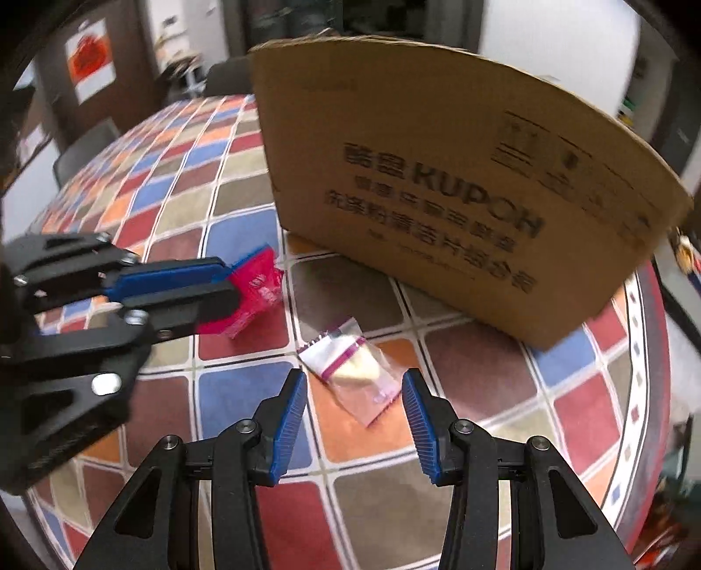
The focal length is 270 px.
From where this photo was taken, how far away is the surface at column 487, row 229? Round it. 11 cm or so.
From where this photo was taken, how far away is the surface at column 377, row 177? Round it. 13 cm or so.
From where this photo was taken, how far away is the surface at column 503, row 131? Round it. 8 cm or so.
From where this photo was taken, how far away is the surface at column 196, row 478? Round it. 6 cm or so.
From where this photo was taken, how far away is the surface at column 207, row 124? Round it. 41 cm or so.
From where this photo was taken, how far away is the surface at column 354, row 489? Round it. 12 cm or so.
